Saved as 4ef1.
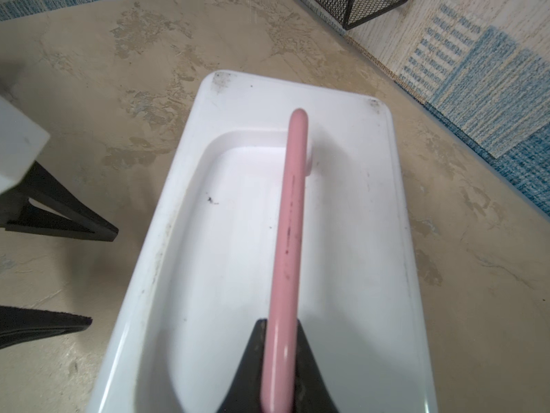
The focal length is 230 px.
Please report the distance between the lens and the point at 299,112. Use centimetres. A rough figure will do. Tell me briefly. 10 cm or so.
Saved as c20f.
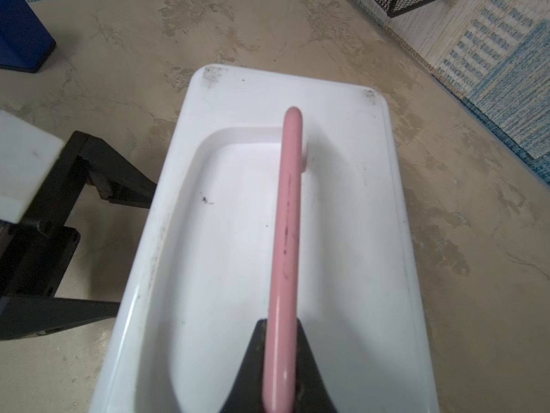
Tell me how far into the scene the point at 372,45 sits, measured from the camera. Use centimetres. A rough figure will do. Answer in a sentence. I'd say 39 cm.
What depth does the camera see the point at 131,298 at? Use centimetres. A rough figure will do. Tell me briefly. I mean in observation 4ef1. Estimated at 10 cm.
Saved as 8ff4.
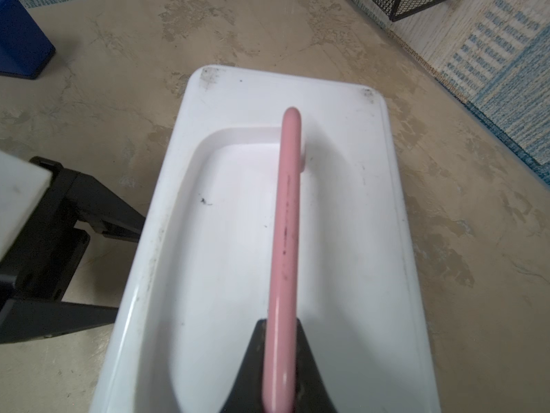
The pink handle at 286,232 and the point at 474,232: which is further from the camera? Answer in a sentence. I think the point at 474,232.
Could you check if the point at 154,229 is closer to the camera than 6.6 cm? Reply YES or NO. NO
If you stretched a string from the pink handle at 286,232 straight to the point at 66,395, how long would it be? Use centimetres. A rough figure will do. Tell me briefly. approx 24 cm
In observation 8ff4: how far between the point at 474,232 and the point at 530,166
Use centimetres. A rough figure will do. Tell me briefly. Just about 18 cm.
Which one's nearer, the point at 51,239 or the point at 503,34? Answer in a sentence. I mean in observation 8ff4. The point at 51,239 is closer.
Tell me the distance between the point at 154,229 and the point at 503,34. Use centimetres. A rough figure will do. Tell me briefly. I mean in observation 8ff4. Around 47 cm.
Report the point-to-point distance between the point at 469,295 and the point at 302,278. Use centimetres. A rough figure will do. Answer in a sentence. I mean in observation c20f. I get 23 cm.
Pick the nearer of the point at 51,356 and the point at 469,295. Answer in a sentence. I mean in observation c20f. That's the point at 51,356.
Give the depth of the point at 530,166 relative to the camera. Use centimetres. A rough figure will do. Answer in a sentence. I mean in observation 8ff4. It's 34 cm away.
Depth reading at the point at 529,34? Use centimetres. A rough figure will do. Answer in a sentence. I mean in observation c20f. The depth is 29 cm.
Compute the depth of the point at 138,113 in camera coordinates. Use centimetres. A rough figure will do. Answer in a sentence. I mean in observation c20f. The depth is 30 cm.
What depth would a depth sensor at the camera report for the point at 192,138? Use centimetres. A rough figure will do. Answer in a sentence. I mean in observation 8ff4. I'd estimate 13 cm.
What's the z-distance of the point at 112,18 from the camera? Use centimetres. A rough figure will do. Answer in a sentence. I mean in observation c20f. It's roughly 37 cm from the lens.
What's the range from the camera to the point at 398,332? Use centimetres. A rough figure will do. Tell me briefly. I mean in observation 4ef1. About 10 cm.
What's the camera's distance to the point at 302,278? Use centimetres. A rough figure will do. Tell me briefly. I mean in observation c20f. About 11 cm.
